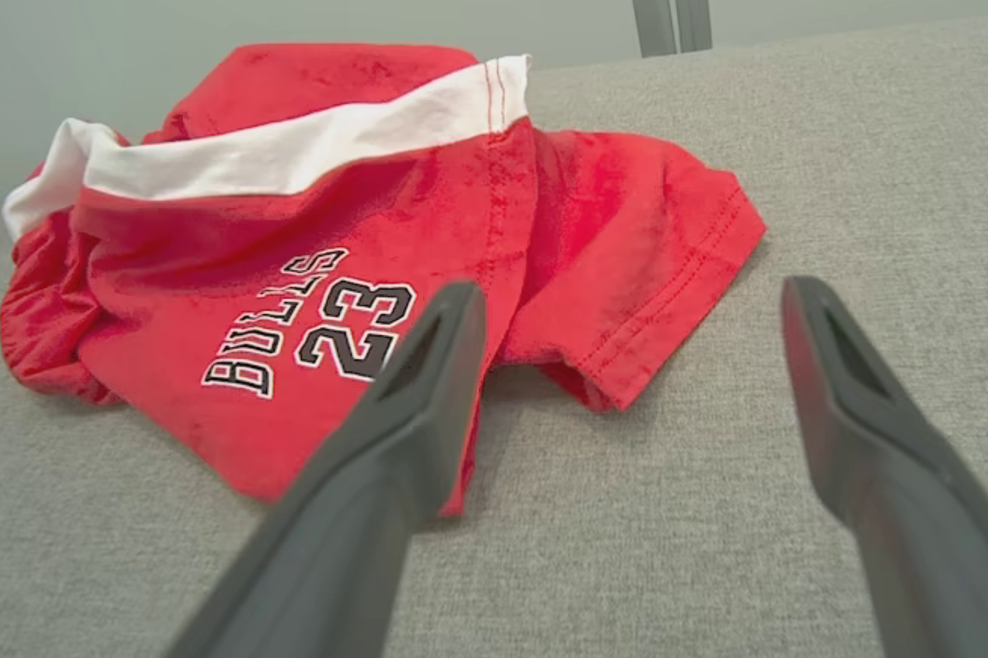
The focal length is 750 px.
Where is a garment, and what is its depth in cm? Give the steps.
Position in the image: (239, 249)
Edges: (2, 340), (693, 158)
Apparent size = sqrt((693 - 2)^2 + (340 - 158)^2) = 715 px
Actual size ≈ 27.2 cm
Depth = focal length * actual size / apparent size = 750 * 27.2 / 715 = 28.5 cm
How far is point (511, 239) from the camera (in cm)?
24.7
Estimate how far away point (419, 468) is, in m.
0.08
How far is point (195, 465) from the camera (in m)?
0.24
